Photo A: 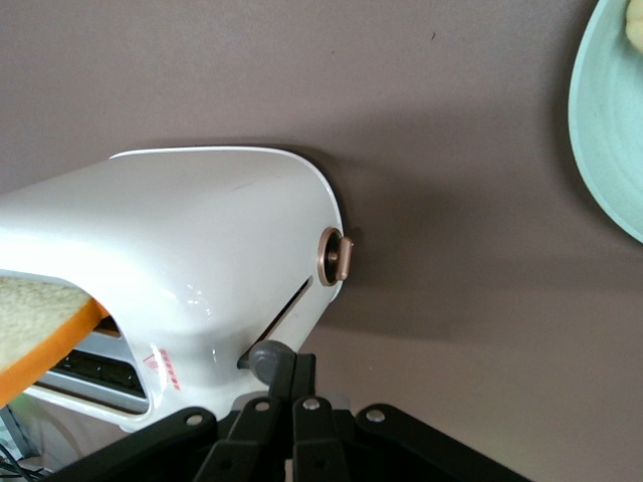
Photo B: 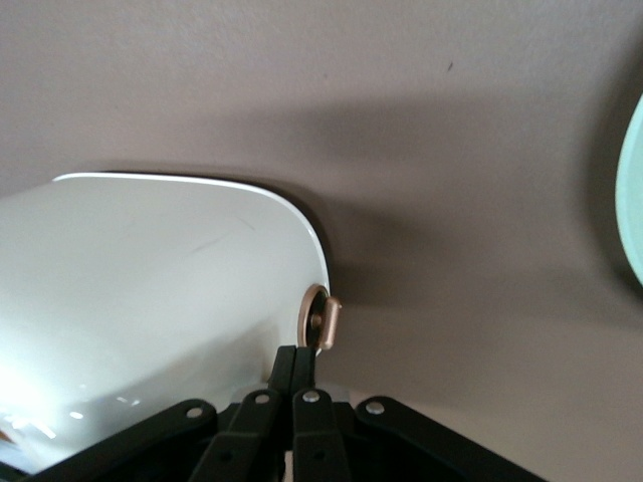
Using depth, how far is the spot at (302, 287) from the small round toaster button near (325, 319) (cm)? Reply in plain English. As the crow flies, the spot at (302, 287) to the small round toaster button near (325, 319) is 2.6 centimetres.
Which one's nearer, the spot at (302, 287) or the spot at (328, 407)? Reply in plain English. Of the spot at (302, 287) and the spot at (328, 407), nearest the camera position is the spot at (328, 407).
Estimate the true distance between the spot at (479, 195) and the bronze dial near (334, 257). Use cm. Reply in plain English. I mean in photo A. A straight line from the spot at (479, 195) to the bronze dial near (334, 257) would be 10.2 centimetres long.
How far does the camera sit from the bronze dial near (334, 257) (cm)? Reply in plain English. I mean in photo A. Along the camera's viewing axis, the bronze dial near (334, 257) is 26.2 centimetres out.
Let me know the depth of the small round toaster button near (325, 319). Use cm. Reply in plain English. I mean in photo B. From the lens, the small round toaster button near (325, 319) is about 21.9 centimetres away.
